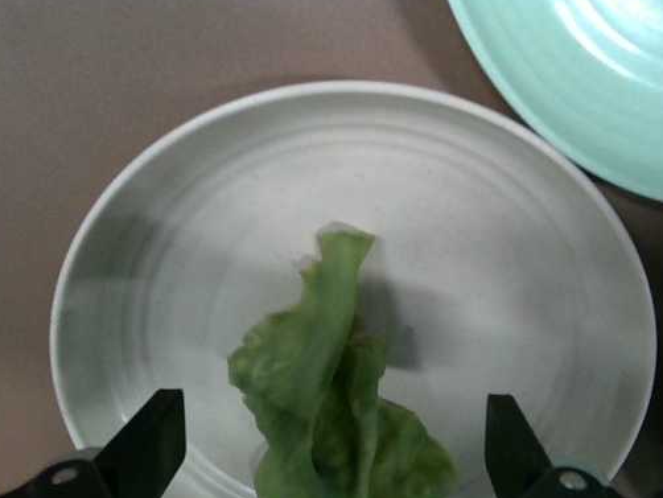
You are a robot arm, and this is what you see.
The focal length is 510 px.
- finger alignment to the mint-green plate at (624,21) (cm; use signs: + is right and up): (8, 12)
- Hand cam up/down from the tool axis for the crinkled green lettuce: down
